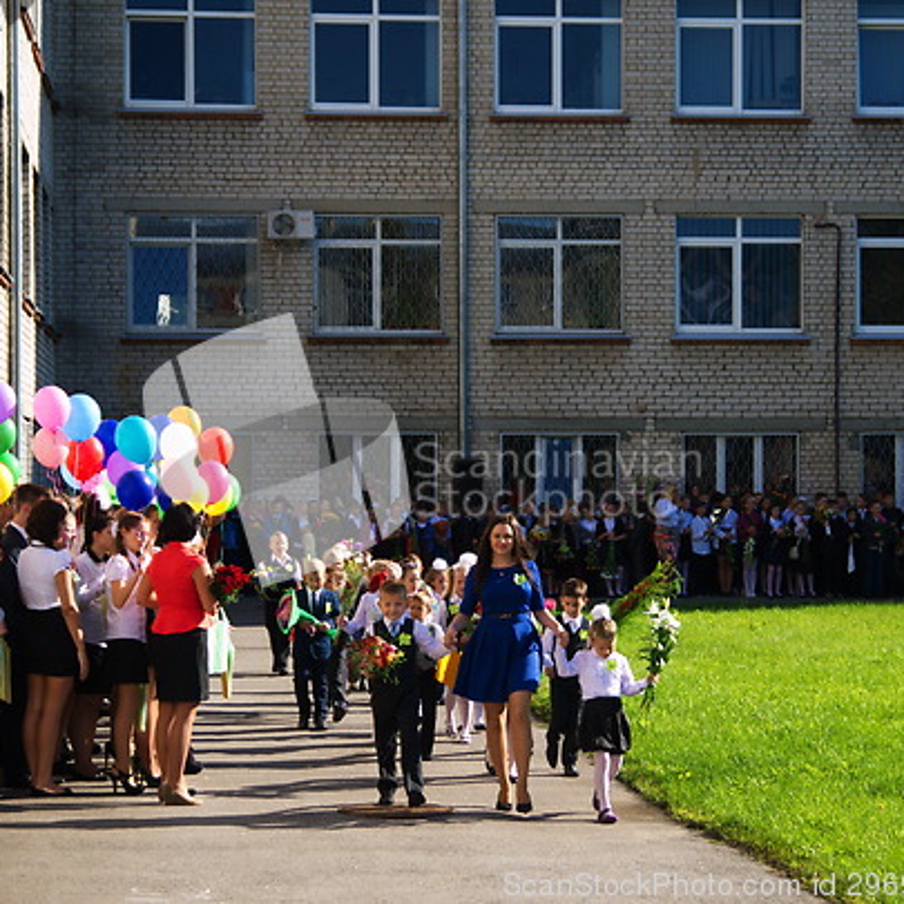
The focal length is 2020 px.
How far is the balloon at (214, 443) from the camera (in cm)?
1629.7
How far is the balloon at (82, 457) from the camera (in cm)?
1572.7
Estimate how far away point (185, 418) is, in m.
17.28
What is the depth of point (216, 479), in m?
14.90
